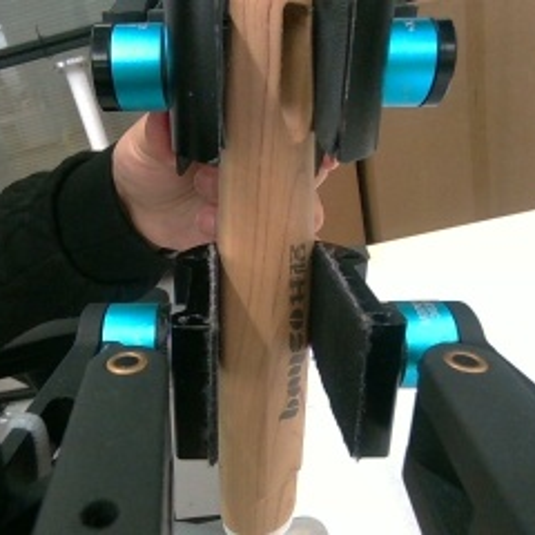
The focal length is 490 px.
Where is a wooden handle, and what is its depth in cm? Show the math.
Position in the image: (266, 161)
Opposite edges: (221, 267), (308, 267)
Size in pixels = 308 - 221 = 87 px
Physical size ≈ 1.7 cm
Depth = focal length * physical size / size in pixels = 490 * 1.7 / 87 = 9.6 cm
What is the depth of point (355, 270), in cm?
8.7
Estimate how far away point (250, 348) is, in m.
0.09
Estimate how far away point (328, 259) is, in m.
0.09
